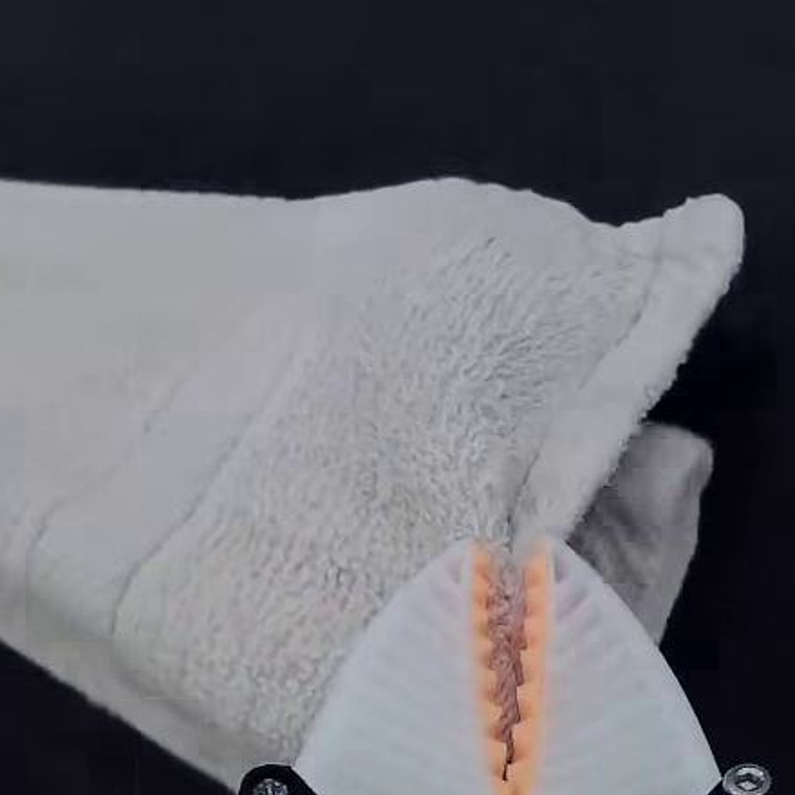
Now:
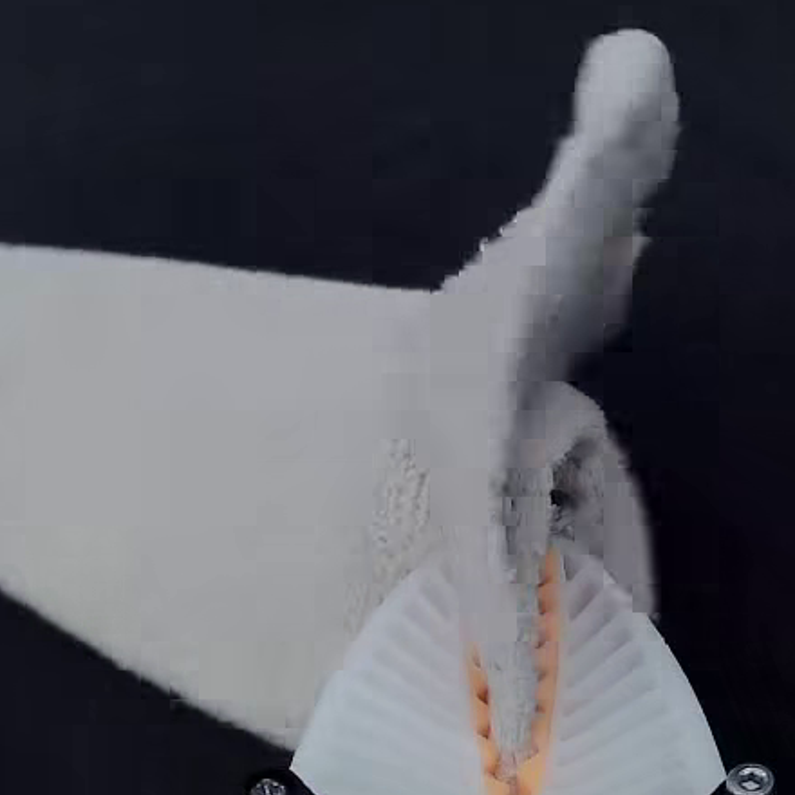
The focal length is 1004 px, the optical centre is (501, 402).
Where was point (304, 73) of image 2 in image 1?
out of view
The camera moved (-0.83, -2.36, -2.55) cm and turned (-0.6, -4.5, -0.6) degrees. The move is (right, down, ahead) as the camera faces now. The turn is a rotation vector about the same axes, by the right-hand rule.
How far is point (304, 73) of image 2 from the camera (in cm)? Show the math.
Same point in image 1: out of view, so can't triangulate
Estimated depth ≈ 29.2 cm
